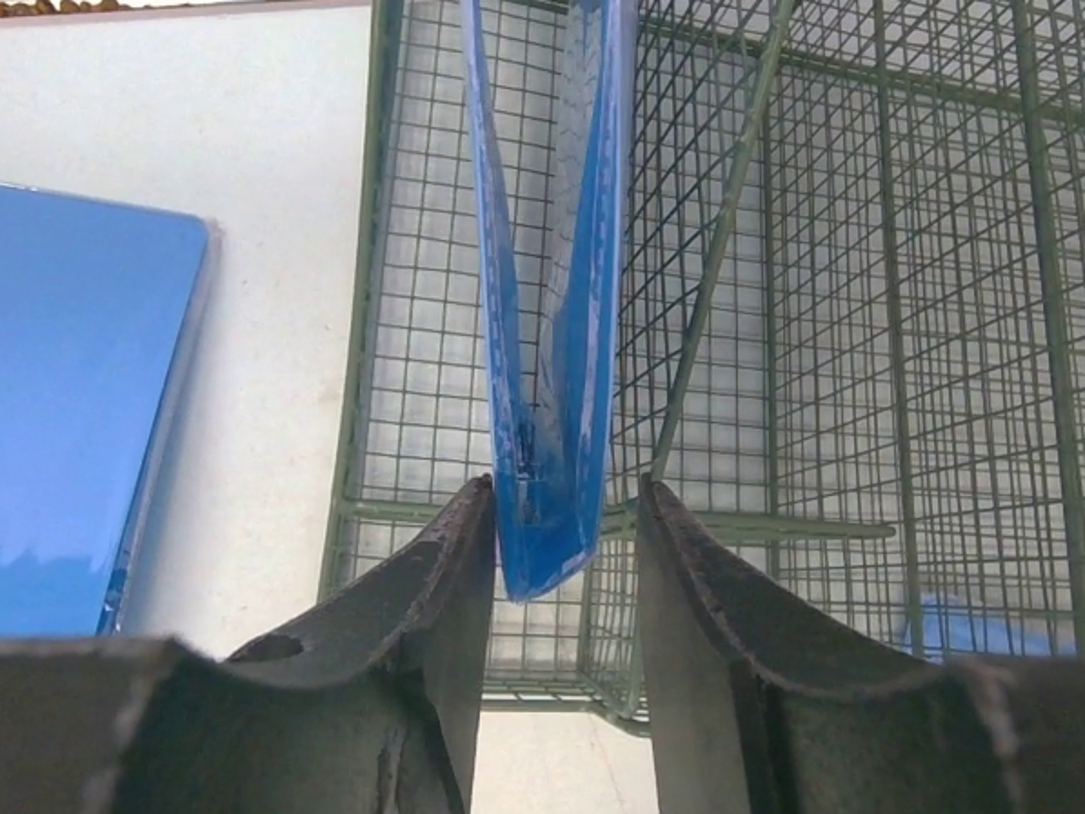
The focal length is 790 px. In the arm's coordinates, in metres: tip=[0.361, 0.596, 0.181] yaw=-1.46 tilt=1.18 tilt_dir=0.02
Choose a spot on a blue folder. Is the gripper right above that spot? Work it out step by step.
Blue folder: pixel (2, 300)
Where the gripper would land: (472, 562)
Offset right in the picture: about -0.172 m
Offset up in the picture: about 0.088 m
Picture right, in the arm's axes = (cos(yaw), sin(yaw)) = (cos(-1.46), sin(-1.46)) = (0.111, -0.994)
Picture up, in the arm's axes = (-sin(yaw), cos(yaw)) = (0.994, 0.111)
Move = offset right * picture right + offset up * picture up = -0.172 * (0.111, -0.994) + 0.088 * (0.994, 0.111) = (0.068, 0.181) m
New position = tip + move = (0.361, 0.596) + (0.068, 0.181) = (0.429, 0.777) m
Length of the move = sqrt(0.068^2 + 0.181^2) = 0.193 m
Lined up (within 0.02 m)? 0.193 >= 0.02, so no
